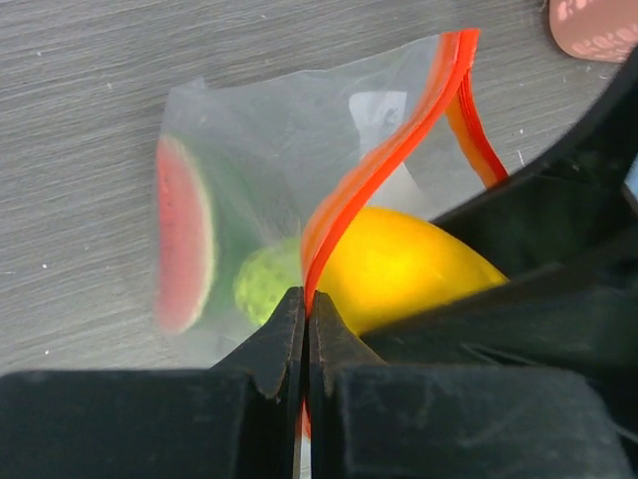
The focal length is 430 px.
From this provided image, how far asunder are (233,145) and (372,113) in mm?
123

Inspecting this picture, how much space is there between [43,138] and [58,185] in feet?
0.123

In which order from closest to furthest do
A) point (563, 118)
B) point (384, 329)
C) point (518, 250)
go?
1. point (384, 329)
2. point (518, 250)
3. point (563, 118)

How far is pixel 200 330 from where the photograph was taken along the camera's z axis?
0.370m

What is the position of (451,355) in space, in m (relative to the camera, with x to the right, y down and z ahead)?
(0.038, 0.033, 0.124)

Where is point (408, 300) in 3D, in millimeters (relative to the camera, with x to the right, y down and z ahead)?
(30, 21, 147)

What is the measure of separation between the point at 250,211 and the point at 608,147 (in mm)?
263

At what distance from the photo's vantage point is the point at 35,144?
1.113ft

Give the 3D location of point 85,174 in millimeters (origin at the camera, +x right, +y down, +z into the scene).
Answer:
(-189, -53, 347)

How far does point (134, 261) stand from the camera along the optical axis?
36.0cm

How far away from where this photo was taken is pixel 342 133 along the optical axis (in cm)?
37.8

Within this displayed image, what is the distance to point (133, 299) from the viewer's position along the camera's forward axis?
36.2cm

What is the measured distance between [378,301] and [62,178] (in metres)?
0.308

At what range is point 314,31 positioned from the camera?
0.366 meters

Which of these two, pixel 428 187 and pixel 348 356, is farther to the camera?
pixel 428 187

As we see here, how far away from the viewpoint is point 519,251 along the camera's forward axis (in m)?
0.177

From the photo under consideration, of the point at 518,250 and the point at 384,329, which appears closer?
the point at 384,329

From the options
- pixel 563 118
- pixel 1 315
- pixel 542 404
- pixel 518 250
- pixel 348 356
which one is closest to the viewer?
pixel 542 404

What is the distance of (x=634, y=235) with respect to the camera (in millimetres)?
100

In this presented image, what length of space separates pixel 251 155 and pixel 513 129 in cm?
24.0

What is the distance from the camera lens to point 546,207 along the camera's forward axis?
16.7 cm

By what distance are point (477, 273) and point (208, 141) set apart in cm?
26.5

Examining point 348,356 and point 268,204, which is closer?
point 348,356
